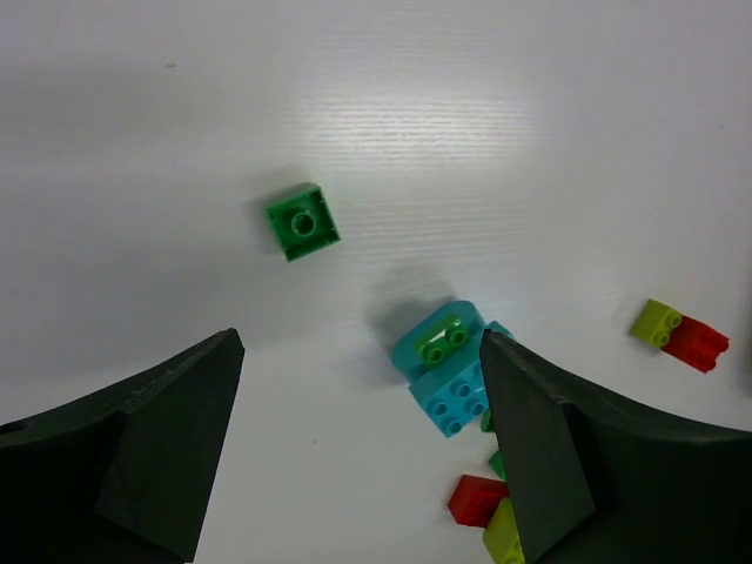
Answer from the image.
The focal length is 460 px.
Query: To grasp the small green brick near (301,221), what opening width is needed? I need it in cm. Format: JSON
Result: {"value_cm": 3.1}
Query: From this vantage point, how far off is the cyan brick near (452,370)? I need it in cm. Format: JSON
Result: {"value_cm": 25.1}
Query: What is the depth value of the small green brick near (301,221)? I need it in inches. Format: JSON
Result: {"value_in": 9.8}
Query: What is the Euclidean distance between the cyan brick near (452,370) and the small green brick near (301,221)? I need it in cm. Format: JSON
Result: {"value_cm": 11.5}
